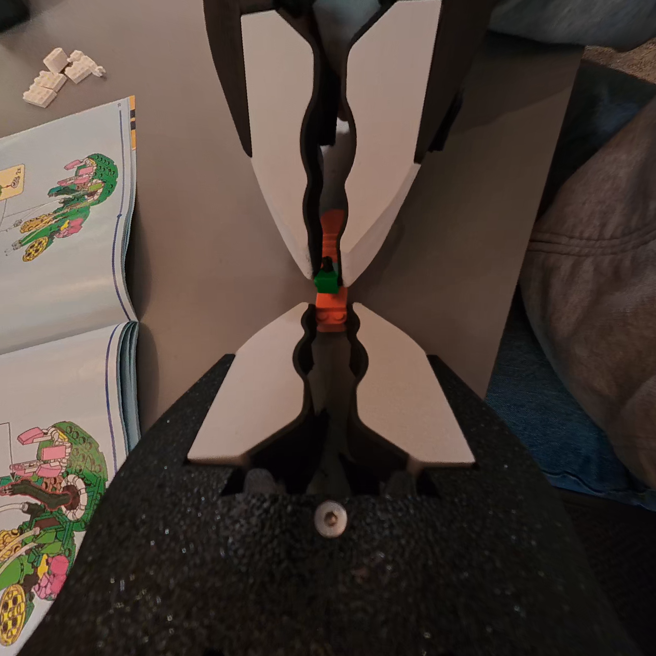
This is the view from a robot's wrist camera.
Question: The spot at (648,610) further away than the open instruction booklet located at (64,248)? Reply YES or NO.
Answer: NO

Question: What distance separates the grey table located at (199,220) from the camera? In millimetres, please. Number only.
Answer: 177

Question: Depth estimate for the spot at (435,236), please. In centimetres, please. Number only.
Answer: 15.3

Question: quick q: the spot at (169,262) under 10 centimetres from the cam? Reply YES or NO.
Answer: NO

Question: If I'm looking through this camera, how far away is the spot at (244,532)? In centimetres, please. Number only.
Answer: 4.8

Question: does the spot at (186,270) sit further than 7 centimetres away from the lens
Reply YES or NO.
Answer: YES

